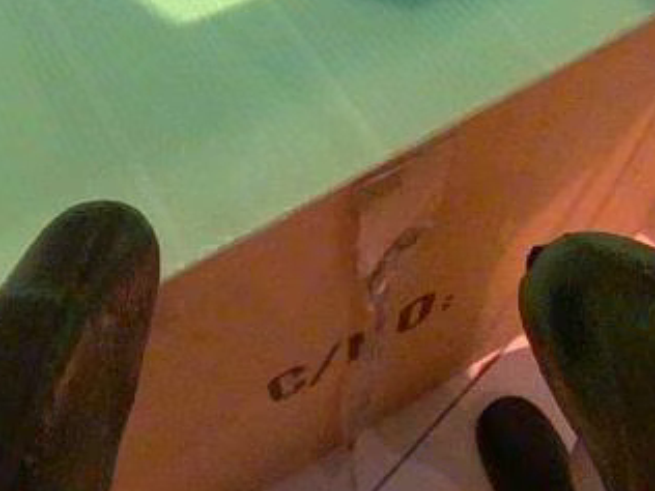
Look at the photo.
deeper object, point x=119, y=34 vs point x=322, y=369:
Point x=322, y=369
closest to lens, point x=21, y=156 or point x=492, y=469:
Point x=21, y=156
camera-to-point x=110, y=413 distance:
83 millimeters
point x=492, y=469 → point x=110, y=413 length:
668 millimeters
Euclidean point x=21, y=156–point x=494, y=32:
153 millimeters
